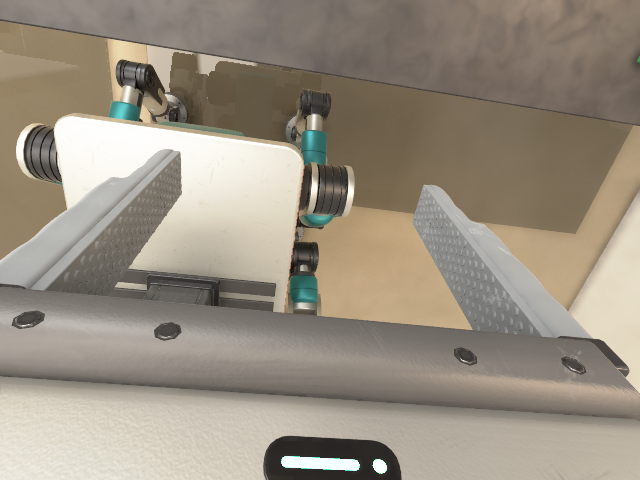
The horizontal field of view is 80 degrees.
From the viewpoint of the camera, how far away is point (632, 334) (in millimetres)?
1255

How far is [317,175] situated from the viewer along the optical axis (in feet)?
2.14

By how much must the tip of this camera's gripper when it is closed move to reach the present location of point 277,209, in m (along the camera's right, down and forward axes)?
(-0.059, -0.021, 0.397)

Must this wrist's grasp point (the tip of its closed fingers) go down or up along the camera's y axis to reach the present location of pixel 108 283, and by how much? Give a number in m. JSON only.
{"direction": "down", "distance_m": 0.042}

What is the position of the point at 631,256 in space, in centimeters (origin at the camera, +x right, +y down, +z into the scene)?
(106.1, 5.6, 129.0)

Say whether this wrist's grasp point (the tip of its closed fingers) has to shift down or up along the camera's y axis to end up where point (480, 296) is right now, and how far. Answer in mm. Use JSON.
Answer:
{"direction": "down", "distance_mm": 48}

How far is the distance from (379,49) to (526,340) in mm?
365

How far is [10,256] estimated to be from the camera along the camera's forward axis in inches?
3.89

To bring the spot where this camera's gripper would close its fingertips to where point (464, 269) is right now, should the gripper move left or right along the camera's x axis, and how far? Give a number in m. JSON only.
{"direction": "right", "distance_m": 0.067}

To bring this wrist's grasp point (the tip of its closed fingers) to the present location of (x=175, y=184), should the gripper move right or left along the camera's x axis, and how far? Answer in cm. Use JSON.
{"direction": "left", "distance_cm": 6.3}

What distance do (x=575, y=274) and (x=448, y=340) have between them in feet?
5.48

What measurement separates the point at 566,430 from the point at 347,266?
1323 mm

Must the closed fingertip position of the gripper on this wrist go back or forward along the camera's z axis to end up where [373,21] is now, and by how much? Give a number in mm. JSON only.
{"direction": "forward", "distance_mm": 162}

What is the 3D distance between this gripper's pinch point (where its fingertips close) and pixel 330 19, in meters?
0.24

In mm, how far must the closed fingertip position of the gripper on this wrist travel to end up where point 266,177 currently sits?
384

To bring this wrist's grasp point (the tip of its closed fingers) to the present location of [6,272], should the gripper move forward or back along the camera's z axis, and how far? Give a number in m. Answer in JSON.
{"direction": "back", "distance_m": 0.113}

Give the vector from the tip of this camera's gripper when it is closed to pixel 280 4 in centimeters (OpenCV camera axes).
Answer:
(-2.8, -19.5, 15.2)

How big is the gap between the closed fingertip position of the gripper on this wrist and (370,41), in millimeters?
247

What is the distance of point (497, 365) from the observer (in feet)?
0.25

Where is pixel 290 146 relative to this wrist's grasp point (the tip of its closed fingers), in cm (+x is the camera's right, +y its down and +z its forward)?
(-3.5, -11.1, 35.5)
